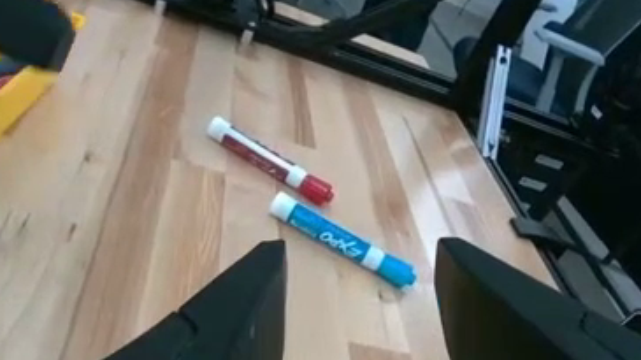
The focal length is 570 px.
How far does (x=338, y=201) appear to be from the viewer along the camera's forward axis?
1.632ft

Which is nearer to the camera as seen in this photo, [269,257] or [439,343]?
[269,257]

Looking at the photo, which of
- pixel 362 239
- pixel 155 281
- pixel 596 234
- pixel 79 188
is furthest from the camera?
pixel 596 234

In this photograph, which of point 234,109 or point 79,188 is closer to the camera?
point 79,188

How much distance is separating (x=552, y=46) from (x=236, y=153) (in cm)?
188.3

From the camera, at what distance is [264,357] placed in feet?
0.265

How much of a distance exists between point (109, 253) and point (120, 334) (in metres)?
0.060

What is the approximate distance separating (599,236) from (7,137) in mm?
2732

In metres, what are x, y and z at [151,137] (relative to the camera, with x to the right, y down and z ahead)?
(-0.137, -0.034, 0.461)

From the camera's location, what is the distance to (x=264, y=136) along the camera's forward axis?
532 millimetres

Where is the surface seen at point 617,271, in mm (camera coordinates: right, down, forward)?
(1272, 391, 2447)

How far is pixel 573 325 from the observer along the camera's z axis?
71mm

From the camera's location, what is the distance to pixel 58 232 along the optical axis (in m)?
0.344

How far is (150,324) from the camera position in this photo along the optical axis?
0.320 metres

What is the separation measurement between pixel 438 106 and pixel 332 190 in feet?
1.101

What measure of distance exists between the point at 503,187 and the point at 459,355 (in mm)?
589

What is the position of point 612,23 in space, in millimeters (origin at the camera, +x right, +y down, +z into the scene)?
(1101, -590, 2135)

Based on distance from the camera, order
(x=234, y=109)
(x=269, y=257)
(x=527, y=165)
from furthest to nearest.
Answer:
(x=527, y=165)
(x=234, y=109)
(x=269, y=257)

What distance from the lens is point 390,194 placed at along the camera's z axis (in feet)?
1.781

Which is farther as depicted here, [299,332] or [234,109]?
[234,109]

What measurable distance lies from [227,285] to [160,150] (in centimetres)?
38.8

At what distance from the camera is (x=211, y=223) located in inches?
15.99

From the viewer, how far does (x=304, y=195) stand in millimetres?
478
